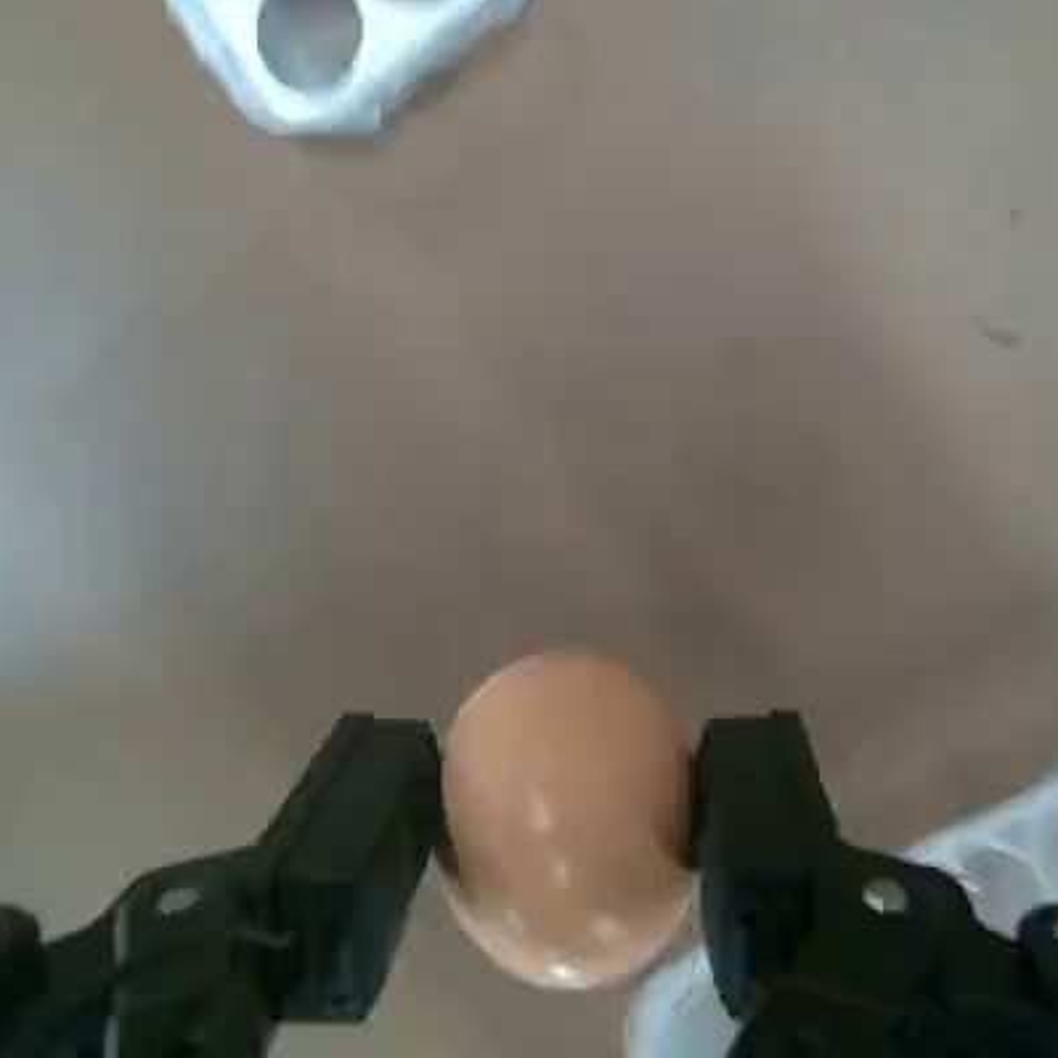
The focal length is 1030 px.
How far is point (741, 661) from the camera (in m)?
0.354
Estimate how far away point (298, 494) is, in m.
0.380
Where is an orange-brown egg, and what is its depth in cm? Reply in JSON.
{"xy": [568, 807], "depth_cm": 12.5}
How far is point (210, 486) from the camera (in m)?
0.388
